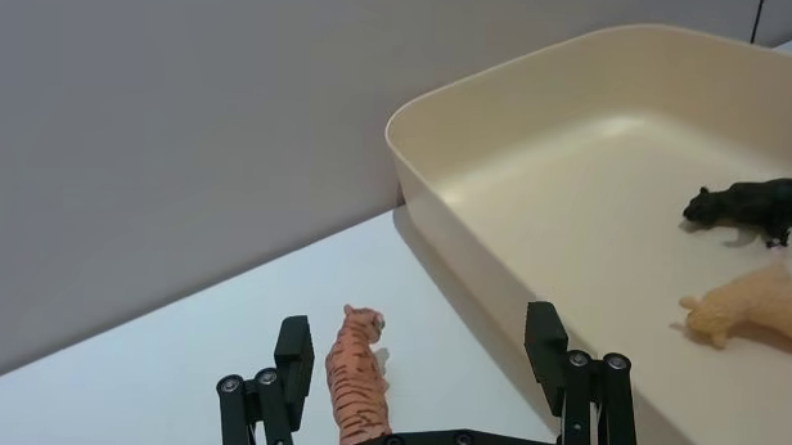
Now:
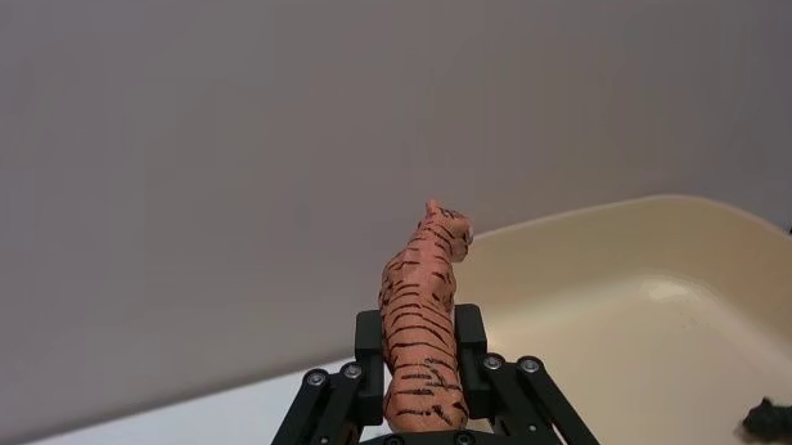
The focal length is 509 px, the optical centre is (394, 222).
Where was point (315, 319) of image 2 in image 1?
[286, 206]
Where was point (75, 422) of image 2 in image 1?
[96, 329]
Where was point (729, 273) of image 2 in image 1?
[672, 93]
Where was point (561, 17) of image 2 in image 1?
out of view
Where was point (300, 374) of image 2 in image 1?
[286, 261]
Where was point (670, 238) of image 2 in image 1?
[613, 74]
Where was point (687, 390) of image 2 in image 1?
[637, 202]
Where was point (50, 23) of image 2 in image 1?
out of view
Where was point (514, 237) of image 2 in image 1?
[453, 95]
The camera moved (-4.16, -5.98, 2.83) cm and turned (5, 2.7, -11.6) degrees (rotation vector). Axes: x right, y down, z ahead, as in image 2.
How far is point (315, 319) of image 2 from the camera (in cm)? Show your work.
In image 1: (286, 206)
Lens distortion: small
Without the rotation = (286, 206) rotated by (-5, -2.7, 11.6) degrees = (262, 226)
Disparity in y = 226 − 319 = -93 px
Pixels from centre = 226 − 222 = 4 px
Depth = (focal length × move down − pixels from centre × move ahead) ÷ disparity = (509 × (-5.98) − 4 × 2.83) ÷ (-93) = (-3043.82 − 11.32) ÷ (-93) = -3055.14 ÷ (-93) = 32.9 cm
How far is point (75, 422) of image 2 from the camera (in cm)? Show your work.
In image 1: (96, 329)
Lens distortion: small
Without the rotation = (96, 329) rotated by (-5, -2.7, 11.6) degrees = (36, 312)
Disparity in y = 312 − 422 = -110 px
Pixels from centre = 312 − 222 = 90 px
Depth = (focal length × move down − pixels from centre × move ahead) ÷ disparity = (509 × (-5.98) − 90 × 2.83) ÷ (-110) = (-3043.82 − 254.7) ÷ (-110) = -3298.52 ÷ (-110) = 30.0 cm
